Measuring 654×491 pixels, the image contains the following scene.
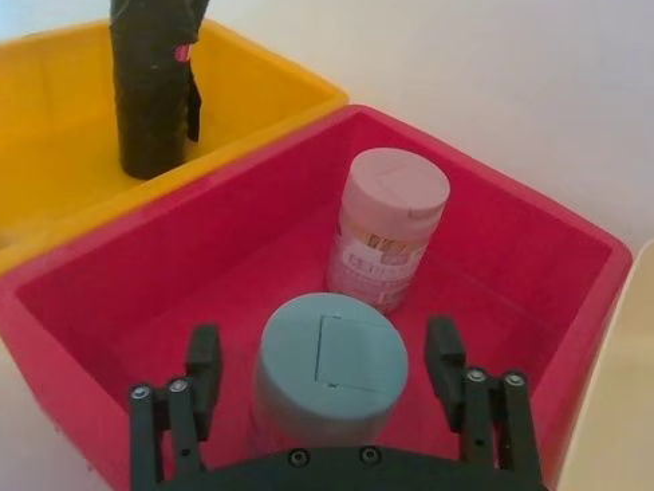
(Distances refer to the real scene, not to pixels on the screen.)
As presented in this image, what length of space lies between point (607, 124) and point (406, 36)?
0.15 meters

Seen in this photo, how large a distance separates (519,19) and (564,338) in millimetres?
218

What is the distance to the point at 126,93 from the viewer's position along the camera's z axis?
0.956ft

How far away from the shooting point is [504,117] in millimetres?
371

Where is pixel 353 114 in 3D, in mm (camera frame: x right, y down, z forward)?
(15, -79, 316)

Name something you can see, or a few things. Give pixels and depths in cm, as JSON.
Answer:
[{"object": "grey-lidded jar", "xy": [320, 391], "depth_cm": 15.9}, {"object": "pink-lidded jar", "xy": [390, 230], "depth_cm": 24.5}]

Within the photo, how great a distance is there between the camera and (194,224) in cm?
24.6

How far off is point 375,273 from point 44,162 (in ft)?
0.73

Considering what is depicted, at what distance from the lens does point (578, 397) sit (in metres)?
0.20

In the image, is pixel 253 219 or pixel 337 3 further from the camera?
pixel 337 3

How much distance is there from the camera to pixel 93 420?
0.16m

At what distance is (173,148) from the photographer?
1.074 feet

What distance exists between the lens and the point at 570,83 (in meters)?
0.33

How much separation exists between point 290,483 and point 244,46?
0.31m

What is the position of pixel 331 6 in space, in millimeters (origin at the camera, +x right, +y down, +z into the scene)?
(4, -192, 414)

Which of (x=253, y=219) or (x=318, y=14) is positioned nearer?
(x=253, y=219)

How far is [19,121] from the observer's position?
0.32 meters
